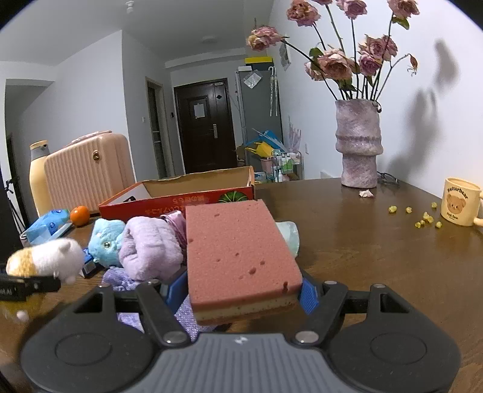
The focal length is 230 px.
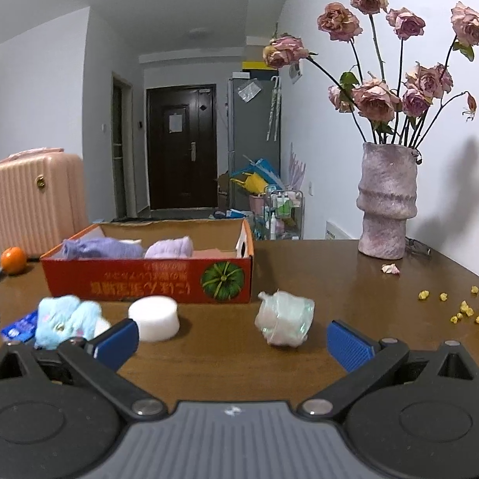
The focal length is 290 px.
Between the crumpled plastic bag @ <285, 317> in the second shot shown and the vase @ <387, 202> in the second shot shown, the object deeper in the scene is the vase.
